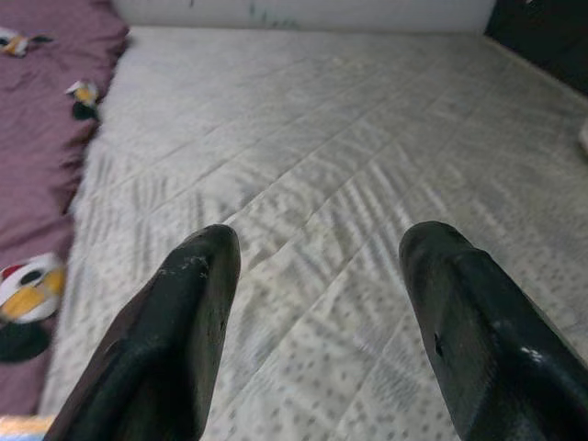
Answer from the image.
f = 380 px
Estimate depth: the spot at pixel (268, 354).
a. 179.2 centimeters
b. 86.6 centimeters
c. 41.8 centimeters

c

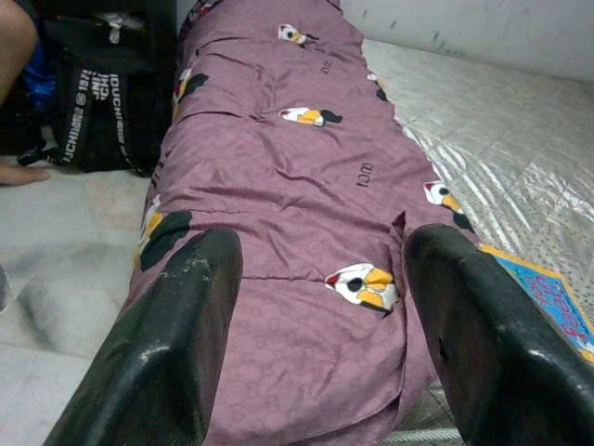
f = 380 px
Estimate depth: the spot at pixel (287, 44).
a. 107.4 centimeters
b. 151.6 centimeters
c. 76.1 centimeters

a

